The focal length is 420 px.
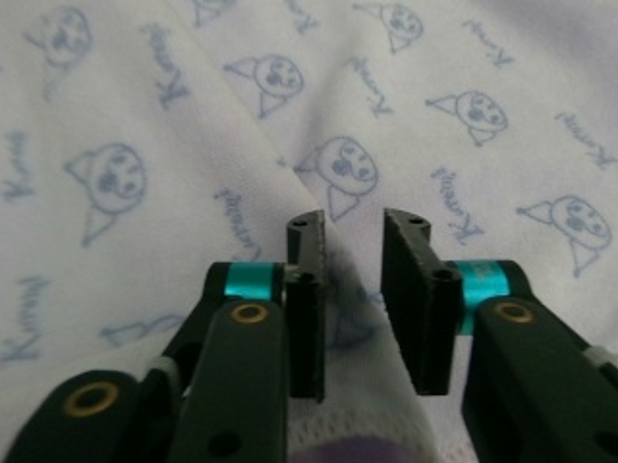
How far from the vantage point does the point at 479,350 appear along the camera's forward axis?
0.068 metres

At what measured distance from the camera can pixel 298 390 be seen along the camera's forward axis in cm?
8.0

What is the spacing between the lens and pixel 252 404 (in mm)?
52

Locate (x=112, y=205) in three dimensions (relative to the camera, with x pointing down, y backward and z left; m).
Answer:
(-0.007, -0.111, 0.052)

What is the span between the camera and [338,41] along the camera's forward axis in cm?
16.4

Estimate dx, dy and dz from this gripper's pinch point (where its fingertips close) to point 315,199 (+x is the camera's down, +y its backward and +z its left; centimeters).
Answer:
(-1.5, -0.5, 0.7)

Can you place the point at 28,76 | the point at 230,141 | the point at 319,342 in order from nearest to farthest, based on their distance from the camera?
the point at 319,342
the point at 230,141
the point at 28,76

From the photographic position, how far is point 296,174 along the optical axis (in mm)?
126

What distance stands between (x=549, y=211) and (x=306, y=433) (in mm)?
106

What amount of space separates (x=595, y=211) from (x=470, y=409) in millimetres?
103

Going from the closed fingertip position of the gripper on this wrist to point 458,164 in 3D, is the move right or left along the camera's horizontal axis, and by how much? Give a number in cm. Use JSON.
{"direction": "right", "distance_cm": 4.2}

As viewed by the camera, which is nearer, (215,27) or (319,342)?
(319,342)

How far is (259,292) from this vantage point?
0.079 m

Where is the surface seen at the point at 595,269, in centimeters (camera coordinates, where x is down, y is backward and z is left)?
(1.2, -13.0, -8.9)

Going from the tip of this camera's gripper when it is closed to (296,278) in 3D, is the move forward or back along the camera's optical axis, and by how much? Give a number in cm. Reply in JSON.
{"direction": "back", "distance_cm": 3.5}

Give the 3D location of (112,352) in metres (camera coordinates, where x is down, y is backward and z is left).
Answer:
(0.027, -0.095, 0.044)

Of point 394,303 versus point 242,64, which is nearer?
point 394,303

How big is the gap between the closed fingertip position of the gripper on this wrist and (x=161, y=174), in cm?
5.6

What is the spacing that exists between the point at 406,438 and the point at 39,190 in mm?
126

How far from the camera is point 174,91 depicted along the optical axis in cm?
13.4

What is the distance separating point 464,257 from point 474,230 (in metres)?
0.010

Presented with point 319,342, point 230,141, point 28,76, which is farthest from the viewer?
point 28,76

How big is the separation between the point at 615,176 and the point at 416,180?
71 mm

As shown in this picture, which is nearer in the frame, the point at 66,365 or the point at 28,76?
the point at 66,365

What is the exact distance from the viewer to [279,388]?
5.5cm

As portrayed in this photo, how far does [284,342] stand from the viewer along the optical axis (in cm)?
6.5

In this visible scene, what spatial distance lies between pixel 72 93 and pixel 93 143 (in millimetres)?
36
